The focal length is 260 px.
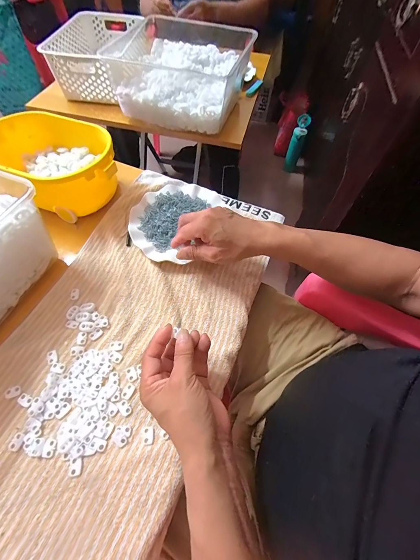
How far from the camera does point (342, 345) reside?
1.425 ft

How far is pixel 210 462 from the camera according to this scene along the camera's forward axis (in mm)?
238

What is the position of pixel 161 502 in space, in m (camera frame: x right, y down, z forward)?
(-0.053, 0.244, 0.287)

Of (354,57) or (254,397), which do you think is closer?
(254,397)

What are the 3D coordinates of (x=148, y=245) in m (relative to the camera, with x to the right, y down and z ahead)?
(-0.104, -0.059, 0.446)

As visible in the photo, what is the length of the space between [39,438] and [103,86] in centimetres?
78.9

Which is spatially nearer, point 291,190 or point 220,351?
point 220,351

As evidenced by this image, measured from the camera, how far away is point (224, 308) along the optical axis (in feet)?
1.35

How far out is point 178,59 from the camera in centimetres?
68.4

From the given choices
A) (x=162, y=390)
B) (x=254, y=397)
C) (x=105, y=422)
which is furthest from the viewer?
(x=254, y=397)

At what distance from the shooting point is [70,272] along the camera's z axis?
437 mm

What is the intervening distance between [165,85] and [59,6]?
4.333 ft

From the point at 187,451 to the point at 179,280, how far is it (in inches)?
9.87

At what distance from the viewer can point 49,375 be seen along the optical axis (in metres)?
0.35

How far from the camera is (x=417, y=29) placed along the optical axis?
447mm

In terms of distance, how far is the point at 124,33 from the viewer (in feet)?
2.59

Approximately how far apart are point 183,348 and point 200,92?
636 mm

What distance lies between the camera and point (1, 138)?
48.4 cm

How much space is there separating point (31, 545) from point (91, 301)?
0.28 meters

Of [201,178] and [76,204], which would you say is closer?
[76,204]

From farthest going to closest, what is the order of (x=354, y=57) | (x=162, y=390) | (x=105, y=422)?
(x=354, y=57)
(x=105, y=422)
(x=162, y=390)

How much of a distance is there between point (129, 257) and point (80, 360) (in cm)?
18.0

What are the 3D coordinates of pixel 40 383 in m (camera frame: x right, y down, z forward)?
(-0.222, 0.136, 0.343)
